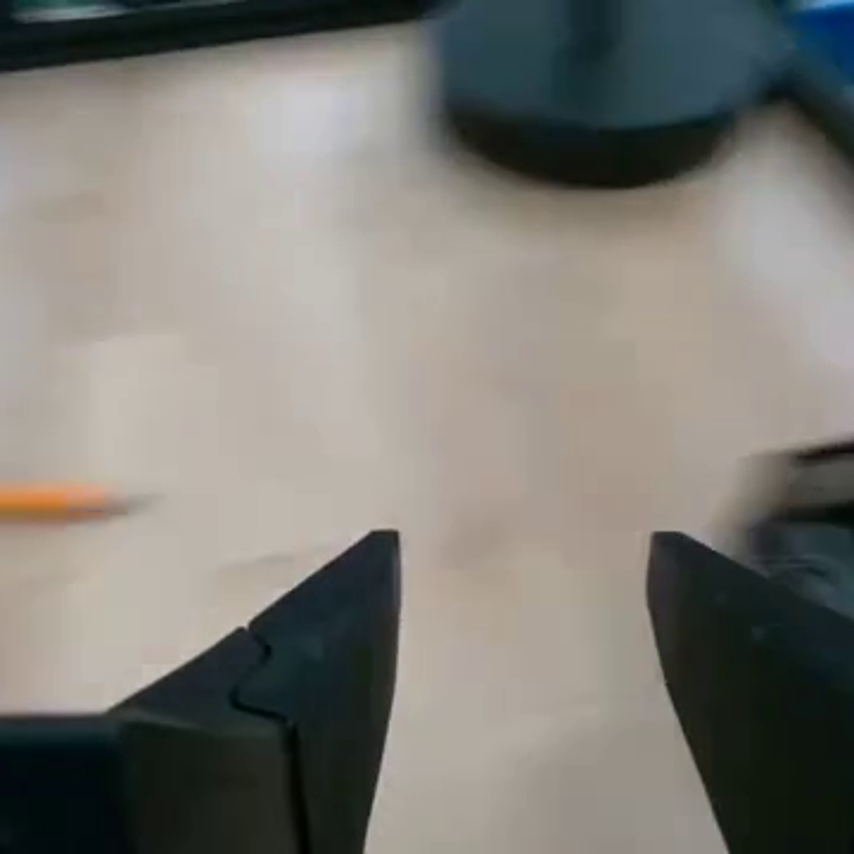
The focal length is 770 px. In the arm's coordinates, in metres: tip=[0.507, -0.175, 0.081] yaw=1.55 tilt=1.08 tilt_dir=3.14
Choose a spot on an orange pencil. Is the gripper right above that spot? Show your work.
Orange pencil: at (43, 499)
Where the gripper would land: (506, 760)
Gap right in the picture ≈ -0.126 m
Gap up in the picture ≈ 0.067 m
Picture right, in the arm's axes = (cos(yaw), sin(yaw)) = (cos(1.55), sin(1.55)) = (0.021, 1.000)
Picture up, in the arm's axes = (-sin(yaw), cos(yaw)) = (-1.000, 0.021)
Move = gap right × picture right + gap up × picture up = -0.126 × (0.021, 1.000) + 0.067 × (-1.000, 0.021) = (-0.070, -0.125) m
Target = tip + move = (0.507, -0.175) + (-0.070, -0.125) = (0.437, -0.300) m
Distance to move = √((-0.070)² + (-0.125)²) = 0.143 m
Lined up (within 0.02 m)? 0.143 ≥ 0.02, so no
